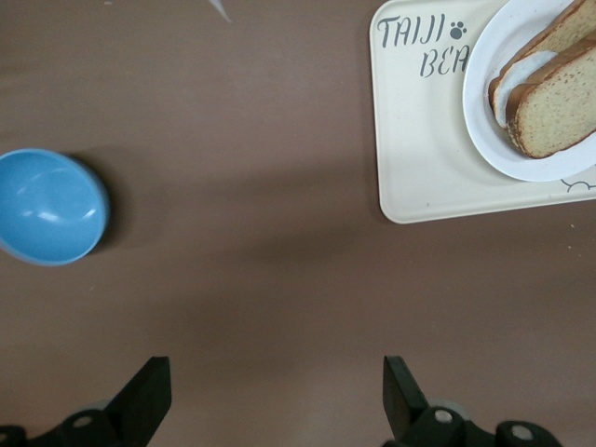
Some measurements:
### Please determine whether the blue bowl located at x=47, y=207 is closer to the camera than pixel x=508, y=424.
no

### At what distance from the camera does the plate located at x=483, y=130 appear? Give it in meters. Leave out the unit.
0.445

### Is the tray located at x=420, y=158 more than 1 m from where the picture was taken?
no

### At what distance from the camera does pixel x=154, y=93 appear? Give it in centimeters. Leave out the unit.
42.5

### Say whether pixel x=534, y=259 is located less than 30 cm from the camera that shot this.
no

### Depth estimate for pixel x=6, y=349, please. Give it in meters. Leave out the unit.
0.507

